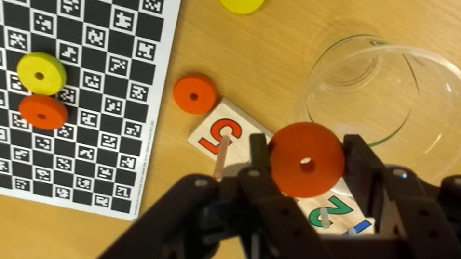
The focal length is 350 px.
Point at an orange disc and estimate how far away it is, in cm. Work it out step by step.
Position in the image: (308, 160)
Edge pixels: (303, 122), (311, 197)
Span in pixels = √((311 − 303)² + (197 − 122)²) = 75 px
Real span ≈ 3.5 cm
Distance from the camera = focal length × real span ÷ span in pixels = 350 × 3.5 ÷ 75 = 16.3 cm
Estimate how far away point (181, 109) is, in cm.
31.8
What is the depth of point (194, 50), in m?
0.289
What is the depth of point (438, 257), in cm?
7.8
